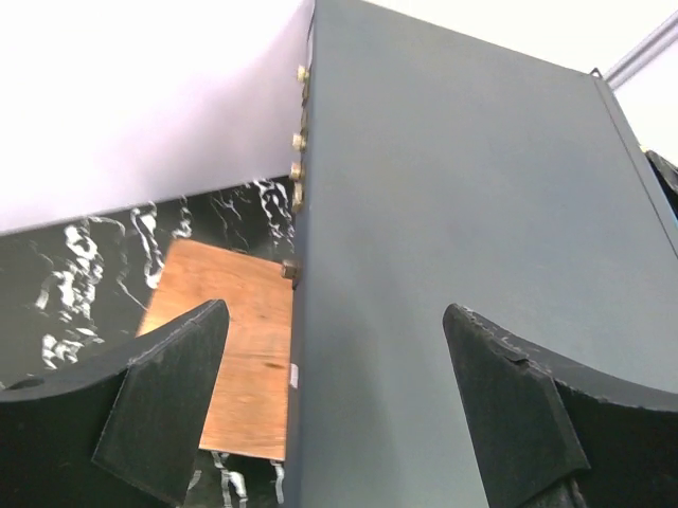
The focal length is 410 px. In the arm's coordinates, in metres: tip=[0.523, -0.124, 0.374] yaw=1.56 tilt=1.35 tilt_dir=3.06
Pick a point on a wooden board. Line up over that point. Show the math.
Wooden board: at (246, 423)
Where the gripper would land: (311, 335)
Gap right in the picture ≈ 0.012 m, ignoring height (the point only appears left of the landing spot because of the viewpoint)
Gap up in the picture ≈ -0.010 m
Picture right, in the arm's axes = (cos(yaw), sin(yaw)) = (cos(1.56), sin(1.56)) = (0.011, 1.000)
Picture up, in the arm's axes = (-sin(yaw), cos(yaw)) = (-1.000, 0.011)
Move = gap right * picture right + gap up * picture up = 0.012 * (0.011, 1.000) + (-0.010) * (-1.000, 0.011) = (0.010, 0.012) m
Goal = tip + move = (0.523, -0.124) + (0.010, 0.012) = (0.533, -0.112) m
Length of the move = sqrt(0.010^2 + 0.012^2) = 0.016 m
Already lined up (within 0.02 m)? 0.016 < 0.02, so yes
